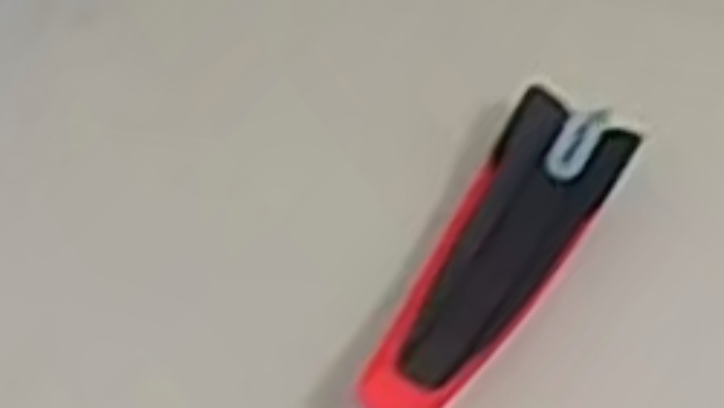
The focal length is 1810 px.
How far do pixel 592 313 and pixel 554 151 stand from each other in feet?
0.42

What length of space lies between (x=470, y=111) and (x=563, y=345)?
0.17m

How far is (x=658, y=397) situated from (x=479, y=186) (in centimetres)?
17.4

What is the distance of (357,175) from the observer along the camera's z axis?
1.12 m

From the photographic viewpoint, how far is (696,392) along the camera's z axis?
3.419 ft

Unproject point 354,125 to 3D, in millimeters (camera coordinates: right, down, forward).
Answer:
(-4, -48, 1108)

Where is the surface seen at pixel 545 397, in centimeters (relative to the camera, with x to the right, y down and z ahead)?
(10.1, 10.7, 99.6)

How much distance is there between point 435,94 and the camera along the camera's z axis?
1116 millimetres

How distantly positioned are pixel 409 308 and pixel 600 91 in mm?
201

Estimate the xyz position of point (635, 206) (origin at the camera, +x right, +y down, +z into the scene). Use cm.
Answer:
(16.5, 0.2, 109.7)

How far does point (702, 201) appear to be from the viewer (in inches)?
43.69

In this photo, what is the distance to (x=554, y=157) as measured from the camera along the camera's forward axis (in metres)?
1.12

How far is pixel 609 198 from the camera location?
43.38 inches

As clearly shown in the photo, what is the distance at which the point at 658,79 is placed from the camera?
113.5cm

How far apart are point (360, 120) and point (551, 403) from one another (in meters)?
0.22

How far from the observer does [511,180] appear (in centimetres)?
111.9

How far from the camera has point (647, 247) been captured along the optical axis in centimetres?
108.4

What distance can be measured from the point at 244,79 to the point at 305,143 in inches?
2.15
